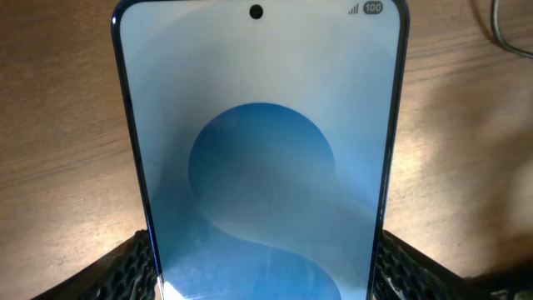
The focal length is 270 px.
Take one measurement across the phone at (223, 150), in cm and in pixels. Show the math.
Actual size ≈ 7.4 cm
Edges: (133, 150), (391, 150)
Size in pixels = 391 − 133 = 258 px
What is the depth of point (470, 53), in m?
0.24
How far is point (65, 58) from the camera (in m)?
0.20
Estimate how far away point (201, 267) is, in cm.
8.8
